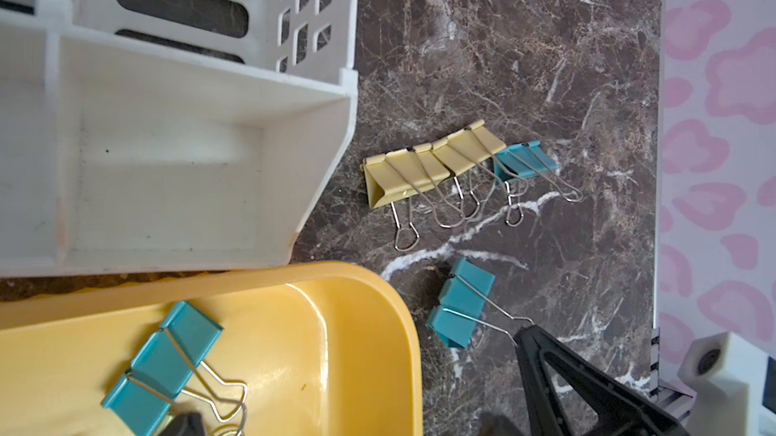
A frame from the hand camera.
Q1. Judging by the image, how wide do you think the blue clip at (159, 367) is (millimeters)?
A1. 26 millimeters

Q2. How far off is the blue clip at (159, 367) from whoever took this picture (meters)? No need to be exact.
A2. 0.18 meters

